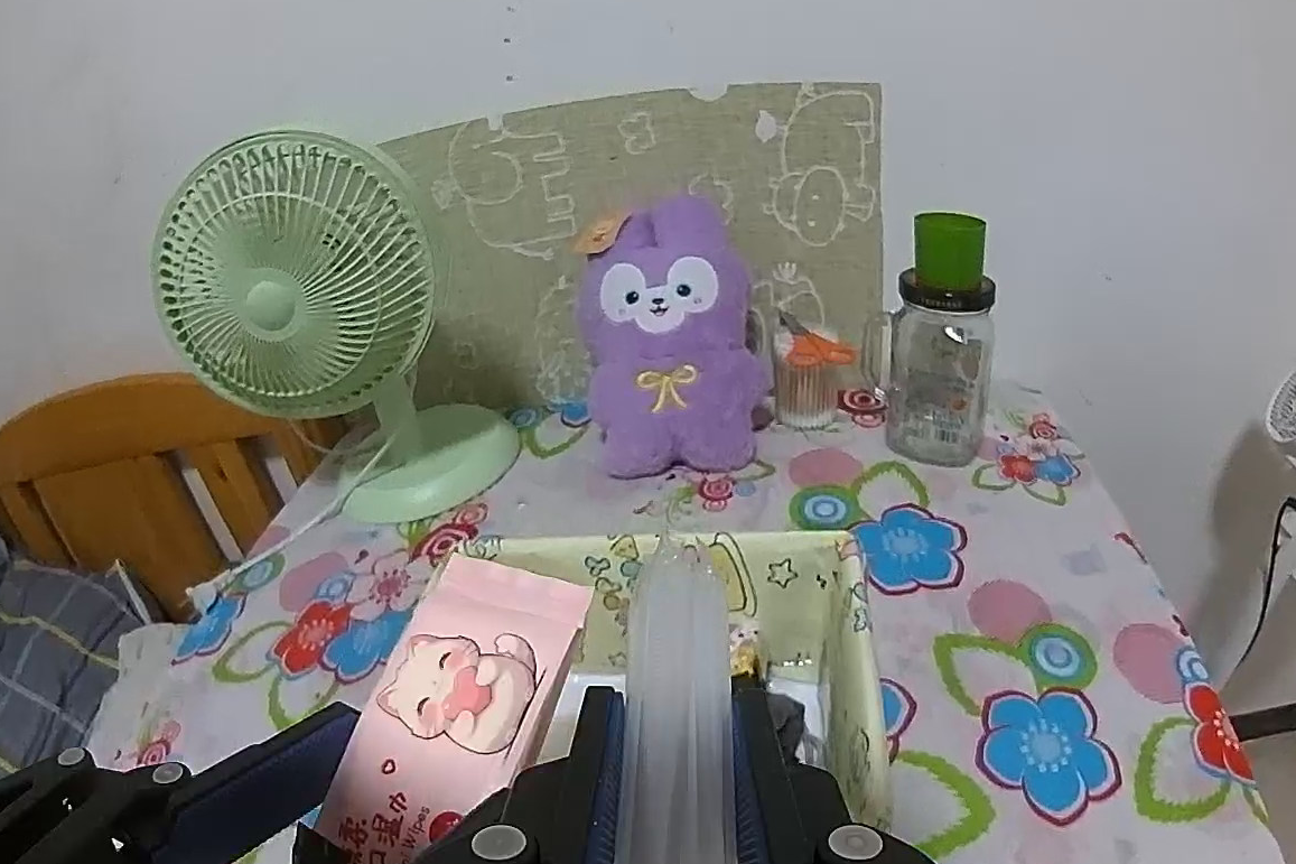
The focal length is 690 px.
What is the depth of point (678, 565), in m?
0.15
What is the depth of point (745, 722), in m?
0.11
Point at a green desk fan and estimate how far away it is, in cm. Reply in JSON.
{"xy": [295, 272], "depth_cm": 36.4}
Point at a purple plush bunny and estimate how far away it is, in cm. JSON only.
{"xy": [680, 383], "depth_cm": 50.0}
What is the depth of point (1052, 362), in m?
0.58
